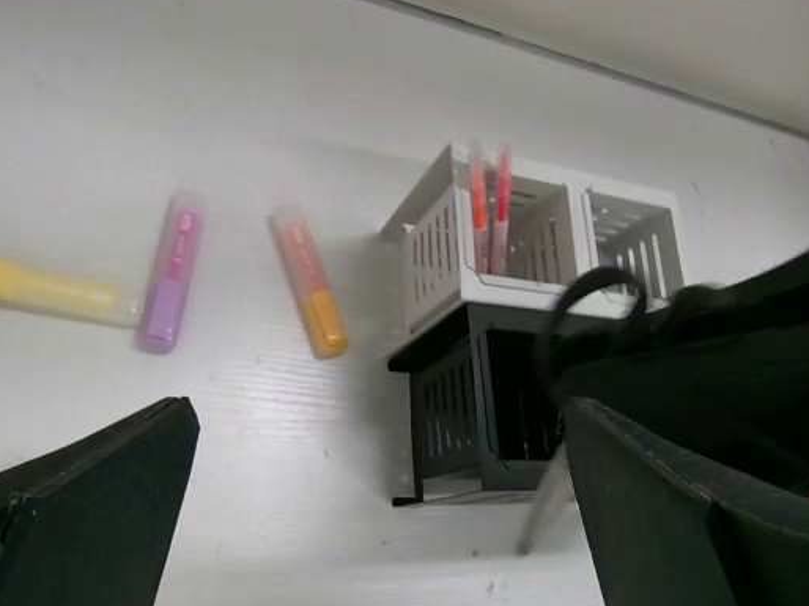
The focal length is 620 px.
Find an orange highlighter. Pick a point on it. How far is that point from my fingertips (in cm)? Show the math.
Where the fingertips would meet: pixel (378, 410), depth ≈ 14.9 cm
Orange highlighter: pixel (301, 258), depth ≈ 45.0 cm
Forward = object depth − fingertip depth = 45.0 − 14.9 = 30.1 cm
Right of the fingertips ≈ -6.8 cm
Down from the fingertips ≈ -7.7 cm
Distance = √(forward² + right² + down²) = √(30.1² + (-6.8)² + (-7.7)²) = 31.8 cm
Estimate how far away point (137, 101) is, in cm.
45.1
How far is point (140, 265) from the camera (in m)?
0.42
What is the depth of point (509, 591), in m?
0.45
